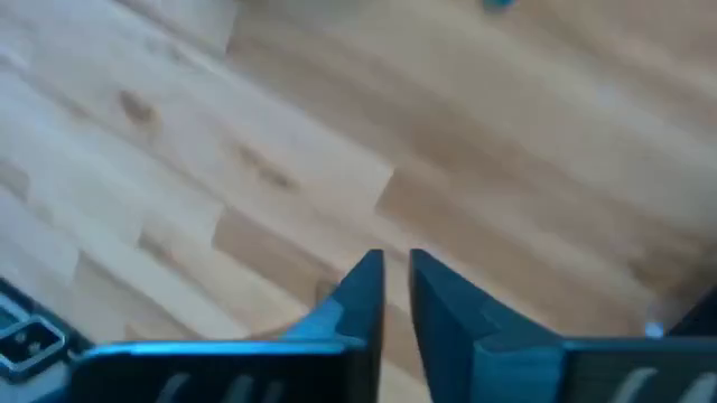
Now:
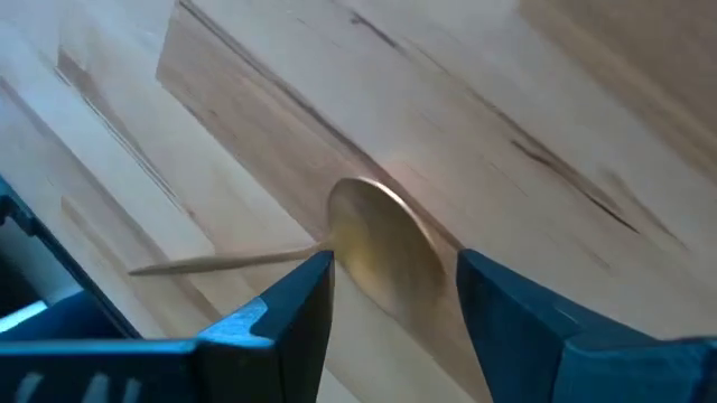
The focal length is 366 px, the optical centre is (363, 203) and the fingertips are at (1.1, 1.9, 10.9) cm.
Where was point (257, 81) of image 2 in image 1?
[272, 240]
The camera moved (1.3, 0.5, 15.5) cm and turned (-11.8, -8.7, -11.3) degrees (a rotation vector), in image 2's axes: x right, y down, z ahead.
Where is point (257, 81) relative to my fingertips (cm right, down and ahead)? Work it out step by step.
Match in image 1: (272, 240)
Lens distortion: small
Corrected for the turn = (272, 240) rotated by (11.8, 8.7, 11.3) degrees = (331, 152)
Parallax in x = 331 - 257 = 74 px
Pixels from centre = 331 - 363 = -32 px
Depth = (focal length * move right - pixels from centre * move ahead) / parallax = (366 * 1.3 - (-32) * 15.5) / 74 = (475.8 - (-496)) / 74 = 971.8 / 74 = 13.1 cm
Right of the camera = (x - centre x) * depth / focal length = (257 - 363) * 13.1 / 366 = -3.8 cm
Down from the camera = (y - centre y) * depth / focal length = (81 - 203) * 13.1 / 366 = -4.4 cm
Offset = (right, down, depth) - fingertips = (-3.8, -4.4, 13.1) - (1.1, 1.9, 10.9) = (-4.9, -6.3, 2.2) cm
Would the fingertips close on that exact spot? no
